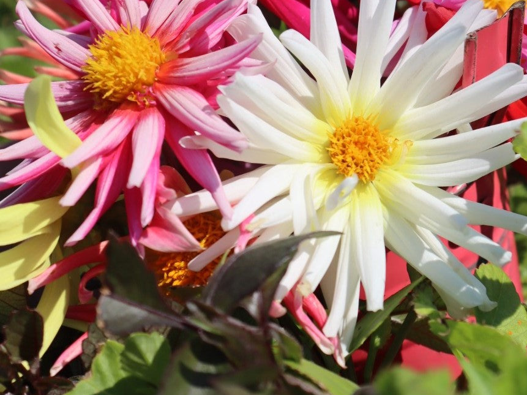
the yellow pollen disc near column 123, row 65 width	2.6 cm
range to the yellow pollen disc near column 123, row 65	41.0 cm
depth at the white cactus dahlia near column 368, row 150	41.0 cm
